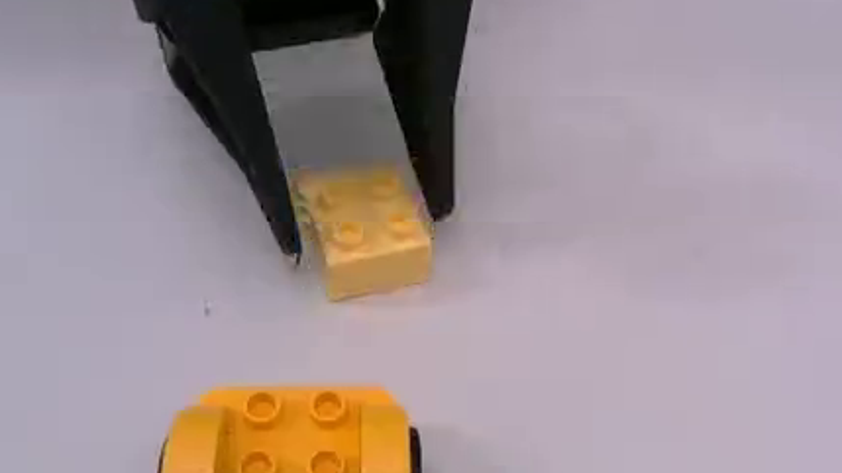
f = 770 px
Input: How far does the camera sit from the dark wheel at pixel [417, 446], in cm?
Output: 19.0 centimeters from the camera.
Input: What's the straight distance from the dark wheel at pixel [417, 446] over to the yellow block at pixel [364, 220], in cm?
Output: Close to 7.7 centimeters.
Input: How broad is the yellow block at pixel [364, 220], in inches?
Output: Looks like 1.4 inches.
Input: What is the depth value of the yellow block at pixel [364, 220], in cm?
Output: Roughly 23.5 centimeters.
